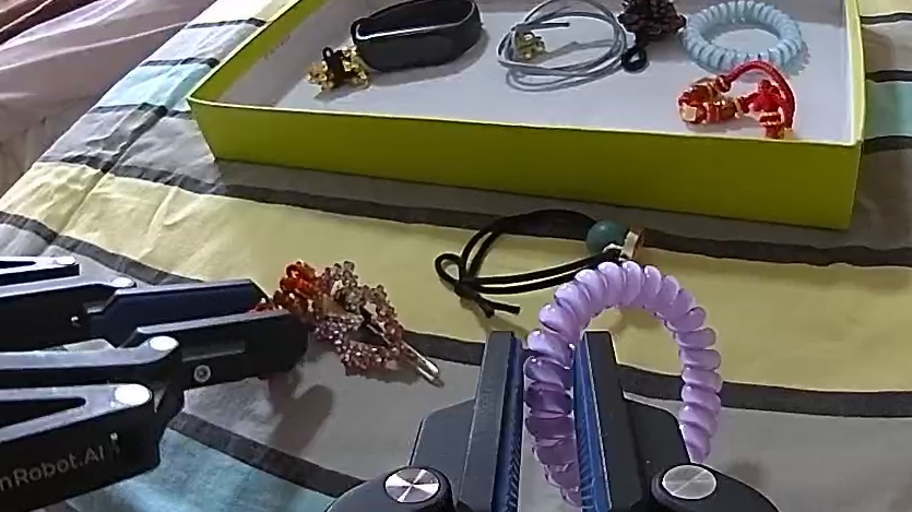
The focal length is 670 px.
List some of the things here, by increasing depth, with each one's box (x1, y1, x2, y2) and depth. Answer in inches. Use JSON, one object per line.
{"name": "black cord hair tie", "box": [434, 209, 629, 319], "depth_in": 7.9}
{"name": "red hair tie", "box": [678, 60, 795, 139], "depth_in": 9.8}
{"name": "light blue spiral hair tie", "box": [682, 0, 807, 74], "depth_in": 10.2}

